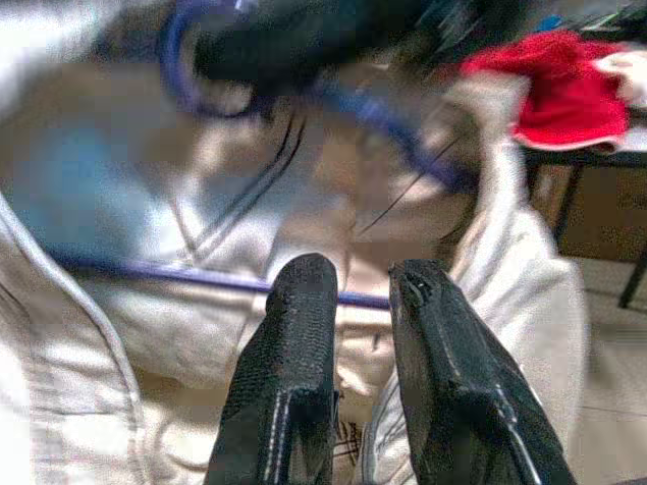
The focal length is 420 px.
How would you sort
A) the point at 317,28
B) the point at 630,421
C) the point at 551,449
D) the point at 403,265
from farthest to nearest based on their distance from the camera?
the point at 630,421 > the point at 317,28 > the point at 403,265 > the point at 551,449

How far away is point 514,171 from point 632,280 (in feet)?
3.408

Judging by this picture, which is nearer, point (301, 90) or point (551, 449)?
point (551, 449)

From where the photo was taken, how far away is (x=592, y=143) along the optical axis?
1.575 ft

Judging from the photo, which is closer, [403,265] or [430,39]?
[403,265]

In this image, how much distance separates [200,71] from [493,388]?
0.122 m

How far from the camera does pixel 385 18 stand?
125 mm

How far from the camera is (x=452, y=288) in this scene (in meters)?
0.078

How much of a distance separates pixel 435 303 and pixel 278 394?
0.033 meters

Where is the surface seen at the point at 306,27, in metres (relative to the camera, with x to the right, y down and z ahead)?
(-0.005, -0.065, 0.123)

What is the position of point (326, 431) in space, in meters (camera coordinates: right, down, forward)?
(0.000, 0.029, 0.063)

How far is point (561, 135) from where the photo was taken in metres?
0.495

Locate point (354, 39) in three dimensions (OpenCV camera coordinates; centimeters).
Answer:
(0.9, -6.3, 12.7)

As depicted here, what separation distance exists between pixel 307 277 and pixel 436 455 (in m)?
0.039

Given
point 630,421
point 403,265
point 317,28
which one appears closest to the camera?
point 403,265

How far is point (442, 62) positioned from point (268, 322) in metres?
0.111

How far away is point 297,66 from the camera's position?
5.15 inches

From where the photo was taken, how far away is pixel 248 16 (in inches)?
4.87

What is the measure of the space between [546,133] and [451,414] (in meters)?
0.534

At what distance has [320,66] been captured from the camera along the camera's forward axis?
13.2cm

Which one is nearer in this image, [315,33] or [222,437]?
[222,437]

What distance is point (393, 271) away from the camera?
3.55 inches

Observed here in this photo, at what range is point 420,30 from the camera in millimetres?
129
